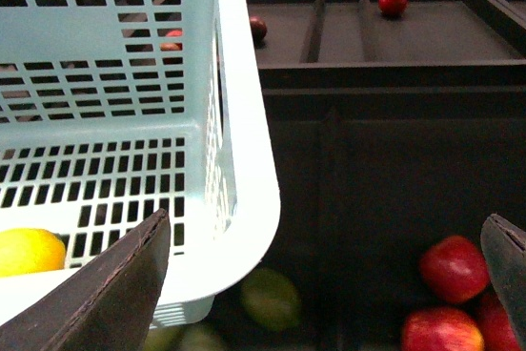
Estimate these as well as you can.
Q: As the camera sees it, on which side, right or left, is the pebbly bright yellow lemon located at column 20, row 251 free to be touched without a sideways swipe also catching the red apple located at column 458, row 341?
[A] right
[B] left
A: B
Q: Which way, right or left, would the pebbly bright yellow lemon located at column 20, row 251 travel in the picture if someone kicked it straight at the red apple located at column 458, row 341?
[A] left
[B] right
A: B
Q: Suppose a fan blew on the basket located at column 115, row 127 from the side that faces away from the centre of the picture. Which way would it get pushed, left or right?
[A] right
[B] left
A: A
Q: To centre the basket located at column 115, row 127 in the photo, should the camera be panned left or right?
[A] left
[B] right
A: A
